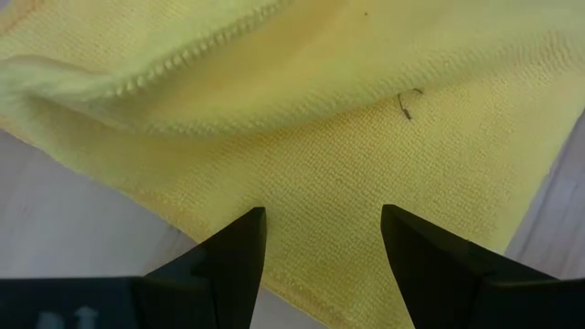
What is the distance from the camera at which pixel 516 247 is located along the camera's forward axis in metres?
0.131

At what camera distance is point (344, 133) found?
4.70 inches

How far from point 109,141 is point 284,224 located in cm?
7.3

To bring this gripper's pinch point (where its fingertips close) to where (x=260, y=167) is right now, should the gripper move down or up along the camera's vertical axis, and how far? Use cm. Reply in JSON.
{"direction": "up", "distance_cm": 1.9}

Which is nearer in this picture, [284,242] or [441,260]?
[441,260]

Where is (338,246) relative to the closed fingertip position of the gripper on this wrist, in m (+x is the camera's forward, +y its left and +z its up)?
(0.008, -0.007, -0.012)

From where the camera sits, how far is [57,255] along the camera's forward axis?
10.8cm

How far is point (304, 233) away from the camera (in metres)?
0.116

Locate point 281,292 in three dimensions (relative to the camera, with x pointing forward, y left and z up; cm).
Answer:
(11.5, 0.5, -4.9)

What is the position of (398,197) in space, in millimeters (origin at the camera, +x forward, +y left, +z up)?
(121, -42, -12)

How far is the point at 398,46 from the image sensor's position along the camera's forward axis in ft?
0.394

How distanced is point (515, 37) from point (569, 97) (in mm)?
37

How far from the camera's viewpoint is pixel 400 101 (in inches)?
4.85

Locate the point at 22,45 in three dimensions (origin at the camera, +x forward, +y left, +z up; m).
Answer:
(0.107, 0.100, 0.045)

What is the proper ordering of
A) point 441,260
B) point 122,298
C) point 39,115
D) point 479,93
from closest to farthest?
point 122,298 → point 441,260 → point 39,115 → point 479,93

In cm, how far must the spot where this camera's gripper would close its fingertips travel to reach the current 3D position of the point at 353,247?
2.0

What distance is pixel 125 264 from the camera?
111mm

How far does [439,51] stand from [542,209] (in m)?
0.086

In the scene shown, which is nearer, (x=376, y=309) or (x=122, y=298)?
(x=122, y=298)

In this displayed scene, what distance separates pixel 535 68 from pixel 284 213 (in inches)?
5.03

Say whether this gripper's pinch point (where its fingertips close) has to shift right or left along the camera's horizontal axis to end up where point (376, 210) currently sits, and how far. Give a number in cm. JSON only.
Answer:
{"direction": "right", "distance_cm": 2.3}

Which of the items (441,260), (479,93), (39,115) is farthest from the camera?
(479,93)

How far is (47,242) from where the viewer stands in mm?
108

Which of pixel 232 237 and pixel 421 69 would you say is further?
pixel 421 69

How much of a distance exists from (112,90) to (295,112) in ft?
0.218

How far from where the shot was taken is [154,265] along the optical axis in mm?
112

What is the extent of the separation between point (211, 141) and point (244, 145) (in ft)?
0.041
